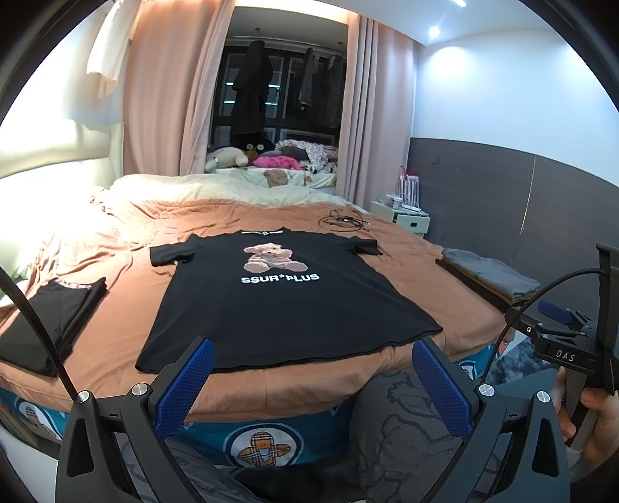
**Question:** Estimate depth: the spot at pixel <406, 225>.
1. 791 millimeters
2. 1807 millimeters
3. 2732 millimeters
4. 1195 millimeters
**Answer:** 2

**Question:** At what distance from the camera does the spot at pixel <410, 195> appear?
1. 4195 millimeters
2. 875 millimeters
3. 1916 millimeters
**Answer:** 3

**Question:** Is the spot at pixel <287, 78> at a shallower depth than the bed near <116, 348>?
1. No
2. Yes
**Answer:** 1

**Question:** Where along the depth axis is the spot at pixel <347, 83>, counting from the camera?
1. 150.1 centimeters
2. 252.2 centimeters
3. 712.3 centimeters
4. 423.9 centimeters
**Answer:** 1

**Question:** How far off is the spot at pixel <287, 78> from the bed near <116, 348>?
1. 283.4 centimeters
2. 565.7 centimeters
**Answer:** 1

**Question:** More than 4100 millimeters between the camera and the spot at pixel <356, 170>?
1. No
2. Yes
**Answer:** 1

